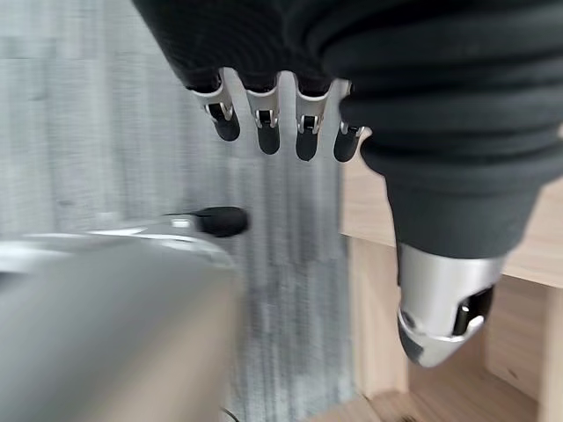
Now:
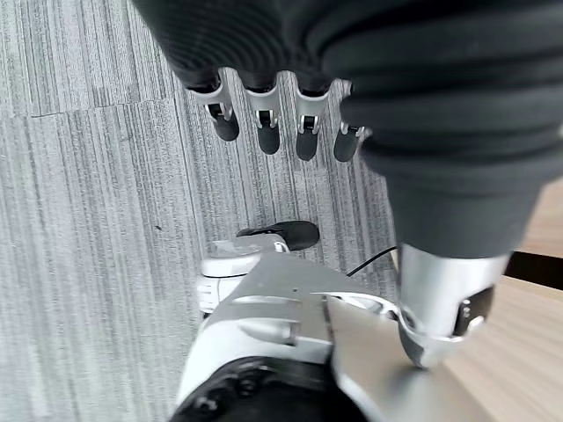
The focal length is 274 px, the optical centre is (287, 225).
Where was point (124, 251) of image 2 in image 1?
[19, 227]
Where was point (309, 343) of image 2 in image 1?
moved
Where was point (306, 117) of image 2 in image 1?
on the gripper
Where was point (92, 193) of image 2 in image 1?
out of view
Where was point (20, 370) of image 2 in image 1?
out of view
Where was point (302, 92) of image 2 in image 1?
on the gripper
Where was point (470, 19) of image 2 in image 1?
on the gripper
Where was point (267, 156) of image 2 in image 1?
[202, 141]
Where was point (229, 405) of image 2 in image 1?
moved
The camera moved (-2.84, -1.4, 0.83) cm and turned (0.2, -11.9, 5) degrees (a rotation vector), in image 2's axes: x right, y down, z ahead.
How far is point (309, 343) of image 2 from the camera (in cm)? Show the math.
Match in image 1: it moved, so can't triangulate
Depth ≈ 8.8 cm
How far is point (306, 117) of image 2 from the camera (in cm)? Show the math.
Match in image 1: it moves with the camera, so can't triangulate
Depth ≈ 16.9 cm
